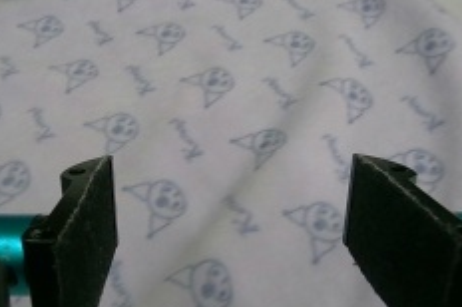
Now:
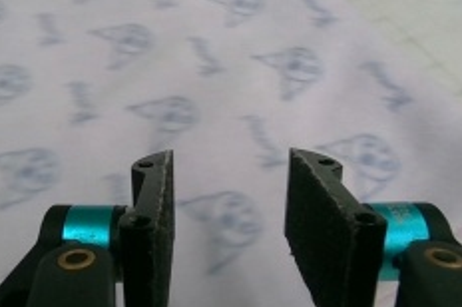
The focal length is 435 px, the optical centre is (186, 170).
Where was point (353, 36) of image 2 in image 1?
[179, 174]
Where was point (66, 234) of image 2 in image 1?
on the gripper
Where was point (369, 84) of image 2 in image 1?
[187, 234]
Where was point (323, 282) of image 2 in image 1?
on the gripper
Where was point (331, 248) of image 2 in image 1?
on the gripper
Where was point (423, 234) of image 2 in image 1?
on the gripper
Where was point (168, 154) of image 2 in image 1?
on the gripper
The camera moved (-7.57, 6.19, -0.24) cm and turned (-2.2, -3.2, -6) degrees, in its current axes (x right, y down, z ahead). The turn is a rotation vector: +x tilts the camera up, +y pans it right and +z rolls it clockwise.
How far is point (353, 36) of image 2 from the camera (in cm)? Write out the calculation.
In image 1: (179, 174)
Lens distortion: small
Corrected for the turn = (179, 174) rotated by (2.2, 3.2, 6) degrees = (204, 158)
Disparity in x = 204 - 353 = -149 px
Pixels from centre = 204 - 186 = 18 px
Depth = (focal length · move right - pixels from centre · move ahead) / disparity = (435 · (-7.57) - 18 · (-0.24)) / (-149) = (-3292.95 - (-4.32)) / (-149) = -3288.63 / (-149) = 22.1 cm
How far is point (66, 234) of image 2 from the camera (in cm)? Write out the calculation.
In image 1: it moves with the camera, so can't triangulate
Depth ≈ 8.0 cm
